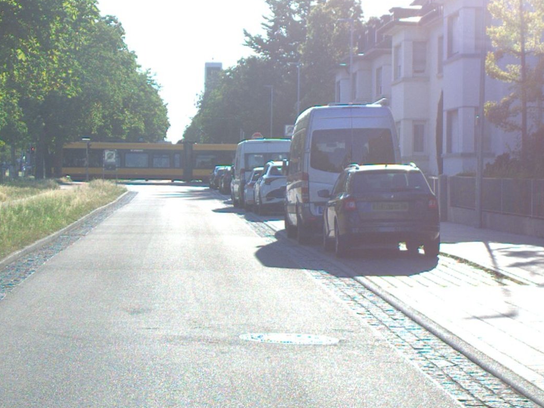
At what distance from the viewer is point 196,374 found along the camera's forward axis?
12901 millimetres

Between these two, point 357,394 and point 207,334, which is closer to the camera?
point 357,394

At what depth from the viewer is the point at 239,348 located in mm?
14705

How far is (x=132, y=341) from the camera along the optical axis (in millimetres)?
14947

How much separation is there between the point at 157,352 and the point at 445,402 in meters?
3.14

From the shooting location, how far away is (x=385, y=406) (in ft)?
37.5

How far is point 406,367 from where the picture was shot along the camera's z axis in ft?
46.0

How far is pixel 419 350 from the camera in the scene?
15.2 meters

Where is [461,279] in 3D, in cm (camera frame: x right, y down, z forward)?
(258, 103, 2438)

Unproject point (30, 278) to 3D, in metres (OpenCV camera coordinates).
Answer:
(-3.22, 0.99, 23.57)

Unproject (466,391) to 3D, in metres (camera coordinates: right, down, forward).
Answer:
(1.37, 1.31, 12.59)

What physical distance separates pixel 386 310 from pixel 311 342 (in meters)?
4.14

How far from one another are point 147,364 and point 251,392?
1.60 meters

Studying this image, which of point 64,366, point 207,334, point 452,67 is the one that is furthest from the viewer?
point 452,67

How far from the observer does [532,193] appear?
121 feet

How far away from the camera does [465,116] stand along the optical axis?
58.3m

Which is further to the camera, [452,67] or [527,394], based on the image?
[452,67]

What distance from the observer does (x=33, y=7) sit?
4520 centimetres

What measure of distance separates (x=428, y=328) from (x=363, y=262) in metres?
11.0

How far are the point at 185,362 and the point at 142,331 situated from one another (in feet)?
8.22

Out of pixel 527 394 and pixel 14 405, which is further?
pixel 527 394

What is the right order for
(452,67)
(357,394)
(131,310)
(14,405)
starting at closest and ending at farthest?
(14,405), (357,394), (131,310), (452,67)

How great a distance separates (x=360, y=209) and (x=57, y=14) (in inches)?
830
